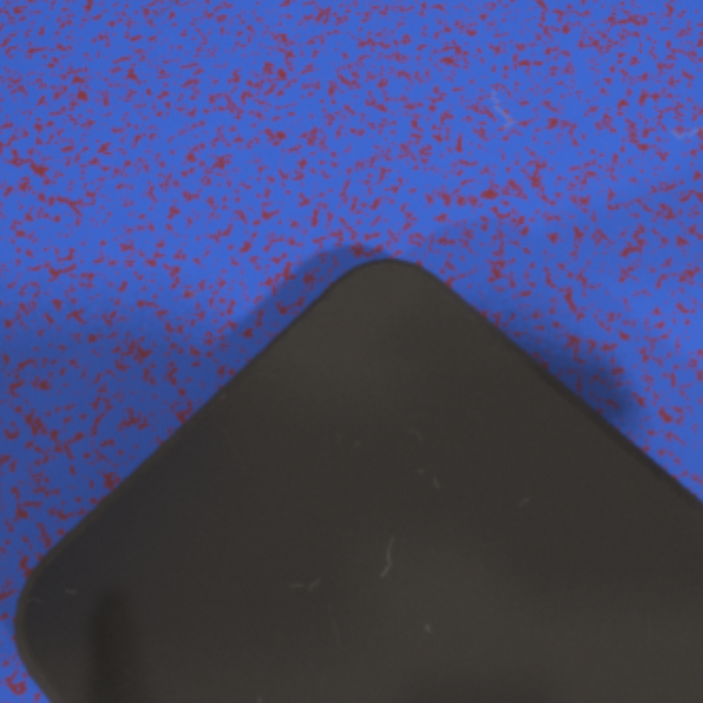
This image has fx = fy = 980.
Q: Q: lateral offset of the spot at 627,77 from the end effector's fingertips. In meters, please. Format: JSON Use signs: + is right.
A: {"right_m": 0.033}
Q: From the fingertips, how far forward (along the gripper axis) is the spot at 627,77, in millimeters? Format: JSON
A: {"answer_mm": 74}
